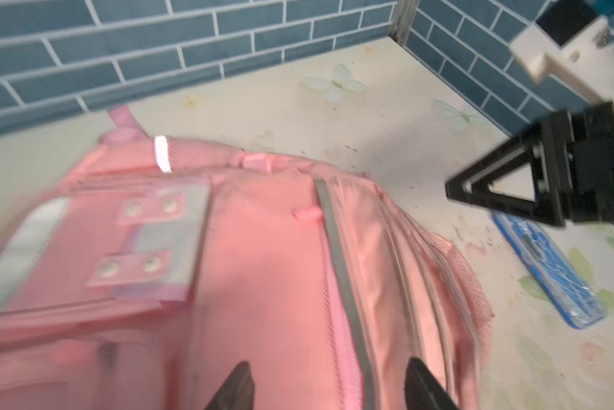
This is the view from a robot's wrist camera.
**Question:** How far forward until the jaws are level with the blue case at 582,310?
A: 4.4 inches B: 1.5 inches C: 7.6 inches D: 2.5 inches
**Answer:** C

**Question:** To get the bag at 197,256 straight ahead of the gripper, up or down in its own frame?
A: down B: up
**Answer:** A

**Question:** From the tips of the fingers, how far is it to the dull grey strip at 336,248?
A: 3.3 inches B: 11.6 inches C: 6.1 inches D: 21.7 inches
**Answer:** C

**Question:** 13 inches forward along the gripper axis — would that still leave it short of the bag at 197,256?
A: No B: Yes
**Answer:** A

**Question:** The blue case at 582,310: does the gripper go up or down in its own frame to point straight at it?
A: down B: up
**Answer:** A

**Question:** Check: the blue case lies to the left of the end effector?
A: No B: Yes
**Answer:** A

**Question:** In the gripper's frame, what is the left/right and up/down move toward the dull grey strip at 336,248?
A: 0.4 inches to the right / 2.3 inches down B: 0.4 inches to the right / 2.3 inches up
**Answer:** A

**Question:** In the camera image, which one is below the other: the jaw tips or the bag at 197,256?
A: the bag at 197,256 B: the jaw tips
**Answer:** B

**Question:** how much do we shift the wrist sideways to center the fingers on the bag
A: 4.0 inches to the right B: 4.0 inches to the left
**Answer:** B

